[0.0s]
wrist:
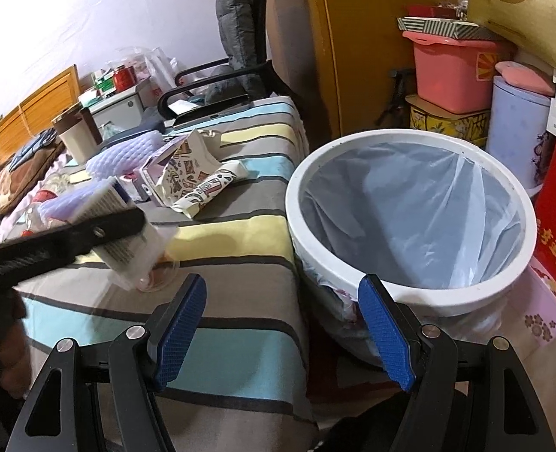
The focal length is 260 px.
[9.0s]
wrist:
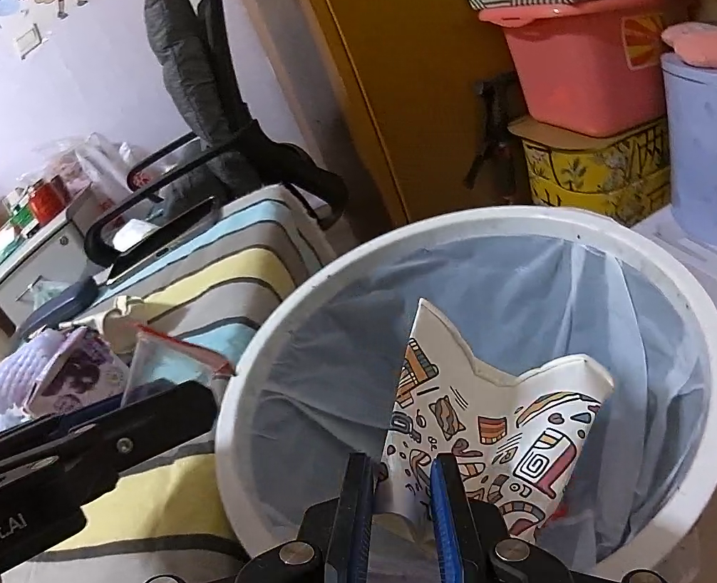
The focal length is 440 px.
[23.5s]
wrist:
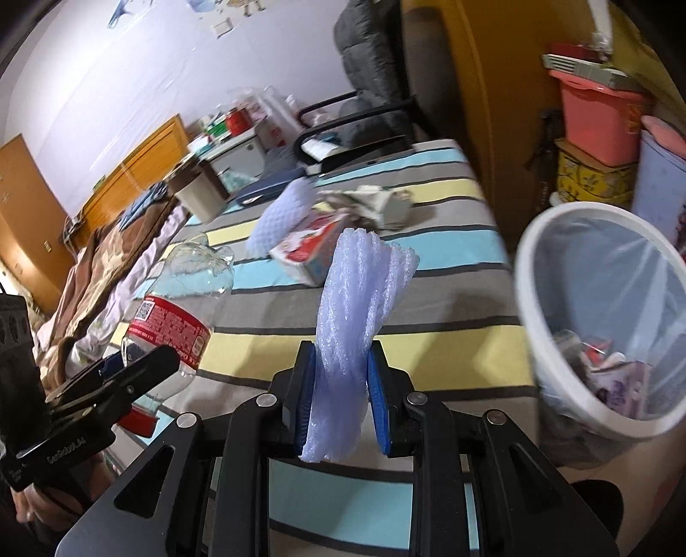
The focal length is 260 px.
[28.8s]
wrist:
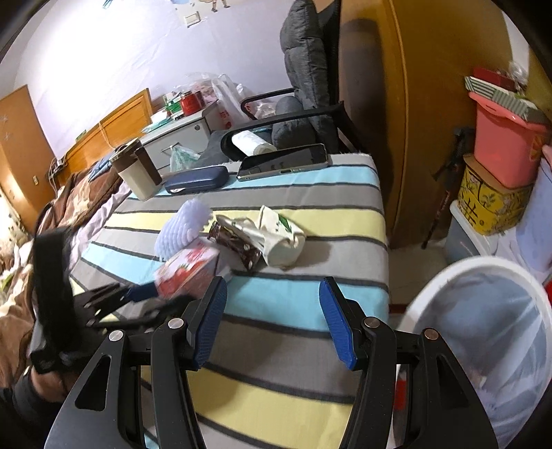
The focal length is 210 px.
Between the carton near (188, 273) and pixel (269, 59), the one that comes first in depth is the carton near (188, 273).
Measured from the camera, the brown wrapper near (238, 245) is 21.3 centimeters away.
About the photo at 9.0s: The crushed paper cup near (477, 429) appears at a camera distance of 13.1 centimeters.
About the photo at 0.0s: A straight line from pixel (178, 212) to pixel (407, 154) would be 27.8 centimeters long.
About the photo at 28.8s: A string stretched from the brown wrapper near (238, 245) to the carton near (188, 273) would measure 5.8 centimeters.
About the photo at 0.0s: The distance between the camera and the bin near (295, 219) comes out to 20.7 centimeters.
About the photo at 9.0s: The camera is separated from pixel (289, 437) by 23.0 centimeters.
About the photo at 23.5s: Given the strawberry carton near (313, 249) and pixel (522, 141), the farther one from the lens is pixel (522, 141).
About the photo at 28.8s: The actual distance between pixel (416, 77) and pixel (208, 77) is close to 96.2 centimeters.
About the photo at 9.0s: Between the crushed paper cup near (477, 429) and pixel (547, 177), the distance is 62.0 centimeters.
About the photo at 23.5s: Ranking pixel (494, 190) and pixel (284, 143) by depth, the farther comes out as pixel (284, 143).
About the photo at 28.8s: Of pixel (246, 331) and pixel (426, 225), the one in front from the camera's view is pixel (246, 331).
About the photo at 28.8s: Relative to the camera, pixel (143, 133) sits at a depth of 104.2 centimeters.
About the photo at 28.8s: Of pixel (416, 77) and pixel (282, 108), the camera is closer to pixel (416, 77).
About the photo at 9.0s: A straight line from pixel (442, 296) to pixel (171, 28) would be 53.3 centimeters long.
